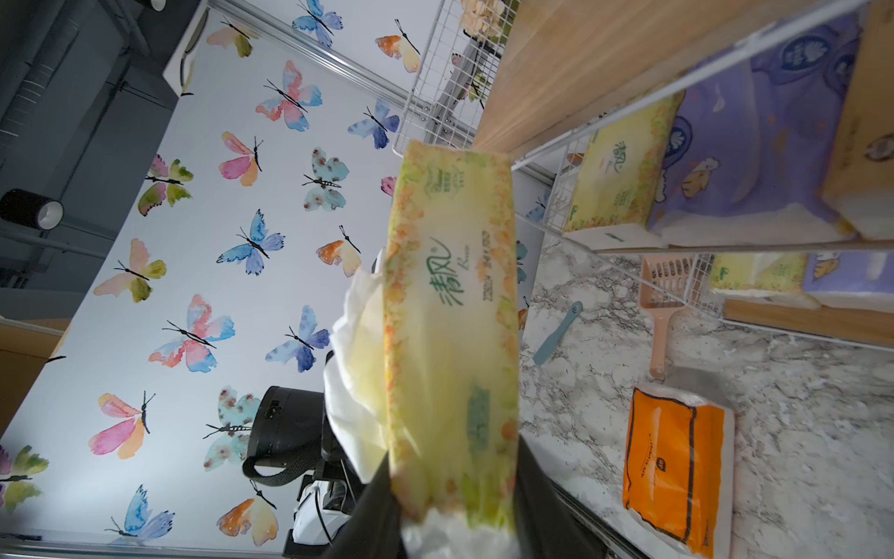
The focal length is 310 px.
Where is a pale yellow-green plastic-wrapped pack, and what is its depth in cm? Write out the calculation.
Location: (451, 317)
Endpoints: (384, 343), (518, 340)
Size in the image = sqrt((518 - 384)**2 + (343 - 340)**2) = 134 px
Actual size ~ 3.4 cm
Depth = focal length * actual size / size in the image = 310 * 3.4 / 134 = 7.9 cm
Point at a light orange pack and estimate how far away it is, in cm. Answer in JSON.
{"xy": [678, 459], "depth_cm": 36.5}
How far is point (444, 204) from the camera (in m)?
0.092
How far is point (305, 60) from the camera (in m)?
0.750
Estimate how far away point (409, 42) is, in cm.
67.0
